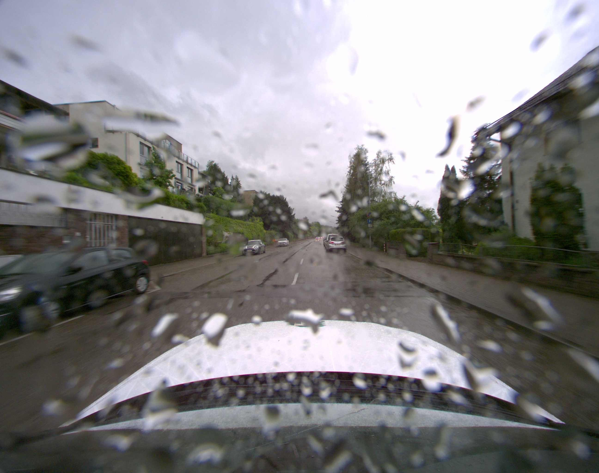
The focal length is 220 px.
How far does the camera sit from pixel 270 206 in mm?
63183

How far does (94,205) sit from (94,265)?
18.7 ft

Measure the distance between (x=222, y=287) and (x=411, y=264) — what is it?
8492 mm

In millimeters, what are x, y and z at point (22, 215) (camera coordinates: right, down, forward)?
(-9200, -651, 7330)

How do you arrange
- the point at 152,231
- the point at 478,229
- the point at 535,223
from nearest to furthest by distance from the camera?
the point at 535,223 → the point at 152,231 → the point at 478,229

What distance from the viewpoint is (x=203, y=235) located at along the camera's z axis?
1910 centimetres

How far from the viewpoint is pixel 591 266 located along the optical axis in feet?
18.6

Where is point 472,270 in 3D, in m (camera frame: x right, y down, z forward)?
(6.10, 1.26, 8.10)

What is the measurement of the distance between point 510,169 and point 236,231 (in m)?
28.7

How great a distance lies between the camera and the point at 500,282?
20.2 feet

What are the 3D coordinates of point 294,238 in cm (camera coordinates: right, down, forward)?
(-337, 127, 7830)

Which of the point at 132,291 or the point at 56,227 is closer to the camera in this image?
the point at 132,291

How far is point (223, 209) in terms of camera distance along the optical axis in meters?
27.6

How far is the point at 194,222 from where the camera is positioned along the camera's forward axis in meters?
17.8

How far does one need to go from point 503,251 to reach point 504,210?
5.15 m

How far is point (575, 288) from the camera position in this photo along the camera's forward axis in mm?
5047

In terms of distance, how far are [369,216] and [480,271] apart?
15466 mm

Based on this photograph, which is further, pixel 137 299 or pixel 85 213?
pixel 85 213

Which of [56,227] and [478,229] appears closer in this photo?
[56,227]

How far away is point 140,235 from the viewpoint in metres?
12.2

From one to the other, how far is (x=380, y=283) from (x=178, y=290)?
20.4 feet

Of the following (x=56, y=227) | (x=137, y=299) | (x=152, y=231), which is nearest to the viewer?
(x=137, y=299)

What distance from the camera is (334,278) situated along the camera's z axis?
790cm
